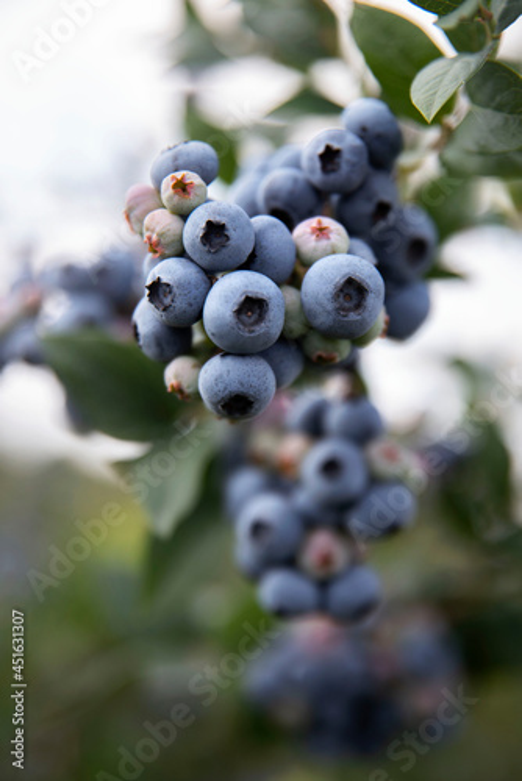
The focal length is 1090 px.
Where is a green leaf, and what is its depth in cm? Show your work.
Pixel: (113, 385)
Edge pixels: (49, 336), (169, 428)
Size in the image = √((169 − 49)² + (428 − 336)²) = 151 px
True size ≈ 3.5 cm
Depth = focal length × true size / size in the image = 1090 × 3.5 / 151 = 25.3 cm
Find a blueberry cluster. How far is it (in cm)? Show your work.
Pixel: (278, 261)
Edge pixels: (141, 345), (394, 189)
Size in the image = √((394 − 141)² + (345 − 189)²) = 297 px
True size ≈ 5.3 cm
Depth = focal length × true size / size in the image = 1090 × 5.3 / 297 = 19.5 cm
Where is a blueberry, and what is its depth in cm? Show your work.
Pixel: (269, 530)
Edge pixels: (269, 494), (269, 566)
Size in the image = 566 − 494 = 72 px
True size ≈ 1.7 cm
Depth = focal length × true size / size in the image = 1090 × 1.7 / 72 = 25.7 cm
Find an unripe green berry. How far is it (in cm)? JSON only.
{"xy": [319, 239], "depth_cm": 19.4}
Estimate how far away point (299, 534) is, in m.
0.258
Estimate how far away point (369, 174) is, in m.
0.210
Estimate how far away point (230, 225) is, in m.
0.185
